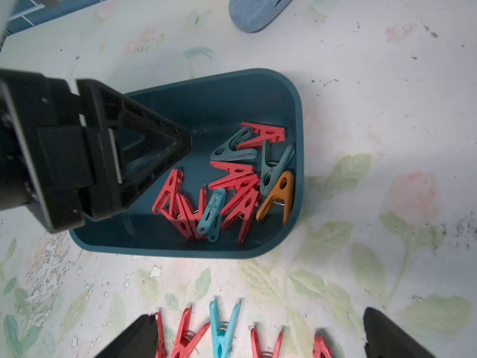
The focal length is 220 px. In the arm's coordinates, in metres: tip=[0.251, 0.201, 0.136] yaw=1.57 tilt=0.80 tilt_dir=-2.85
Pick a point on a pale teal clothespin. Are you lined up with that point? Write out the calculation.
Pale teal clothespin: at (222, 334)
Going straight down, the gripper lands at: (291, 292)
Offset right in the picture ≈ -0.068 m
Offset up in the picture ≈ -0.038 m
Picture right, in the arm's axes = (cos(yaw), sin(yaw)) = (cos(1.57), sin(1.57)) = (0.001, 1.000)
Picture up, in the arm's axes = (-sin(yaw), cos(yaw)) = (-1.000, 0.001)
Move = offset right × picture right + offset up × picture up = -0.068 × (0.001, 1.000) + (-0.038) × (-1.000, 0.001) = (0.038, -0.068) m
Goal = tip + move = (0.251, 0.201) + (0.038, -0.068) = (0.289, 0.133) m
Distance to move = √(0.038² + (-0.068)²) = 0.078 m
Lined up (within 0.02 m)? 0.078 ≥ 0.02, so no
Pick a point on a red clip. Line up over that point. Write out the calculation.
Red clip: at (273, 133)
Going straight down, the gripper lands at: (291, 292)
Offset right in the picture ≈ -0.012 m
Offset up in the picture ≈ 0.159 m
Picture right, in the arm's axes = (cos(yaw), sin(yaw)) = (cos(1.57), sin(1.57)) = (0.001, 1.000)
Picture up, in the arm's axes = (-sin(yaw), cos(yaw)) = (-1.000, 0.001)
Move = offset right × picture right + offset up × picture up = -0.012 × (0.001, 1.000) + 0.159 × (-1.000, 0.001) = (-0.159, -0.012) m
Goal = tip + move = (0.251, 0.201) + (-0.159, -0.012) = (0.092, 0.189) m
Distance to move = √((-0.159)² + (-0.012)²) = 0.159 m
Lined up to begin with (within 0.02 m)? 0.159 ≥ 0.02, so no
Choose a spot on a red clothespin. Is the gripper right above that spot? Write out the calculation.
Red clothespin: at (186, 345)
Going straight down, the gripper lands at: (291, 292)
Offset right in the picture ≈ -0.108 m
Offset up in the picture ≈ -0.050 m
Picture right, in the arm's axes = (cos(yaw), sin(yaw)) = (cos(1.57), sin(1.57)) = (0.001, 1.000)
Picture up, in the arm's axes = (-sin(yaw), cos(yaw)) = (-1.000, 0.001)
Move = offset right × picture right + offset up × picture up = -0.108 × (0.001, 1.000) + (-0.050) × (-1.000, 0.001) = (0.050, -0.108) m
Goal = tip + move = (0.251, 0.201) + (0.050, -0.108) = (0.301, 0.093) m
Distance to move = √(0.050² + (-0.108)²) = 0.119 m
Lined up (within 0.02 m)? 0.119 ≥ 0.02, so no
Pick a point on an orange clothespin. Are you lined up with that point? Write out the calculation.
Orange clothespin: at (282, 193)
Going straight down, the gripper lands at: (291, 292)
Offset right in the picture ≈ -0.003 m
Offset up in the picture ≈ 0.089 m
Picture right, in the arm's axes = (cos(yaw), sin(yaw)) = (cos(1.57), sin(1.57)) = (0.001, 1.000)
Picture up, in the arm's axes = (-sin(yaw), cos(yaw)) = (-1.000, 0.001)
Move = offset right × picture right + offset up × picture up = -0.003 × (0.001, 1.000) + 0.089 × (-1.000, 0.001) = (-0.089, -0.003) m
Goal = tip + move = (0.251, 0.201) + (-0.089, -0.003) = (0.162, 0.198) m
Distance to move = √((-0.089)² + (-0.003)²) = 0.089 m
Lined up (within 0.02 m)? 0.089 ≥ 0.02, so no
